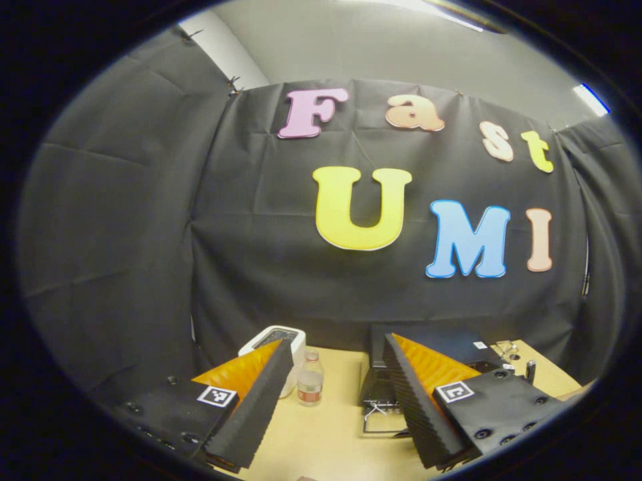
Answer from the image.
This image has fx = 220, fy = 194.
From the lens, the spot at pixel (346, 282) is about 28.5 in away.
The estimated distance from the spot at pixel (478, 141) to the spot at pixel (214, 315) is 55.2 in.
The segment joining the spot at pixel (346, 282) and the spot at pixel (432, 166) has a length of 23.1 in.
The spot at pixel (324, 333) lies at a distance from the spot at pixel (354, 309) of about 6.5 in.
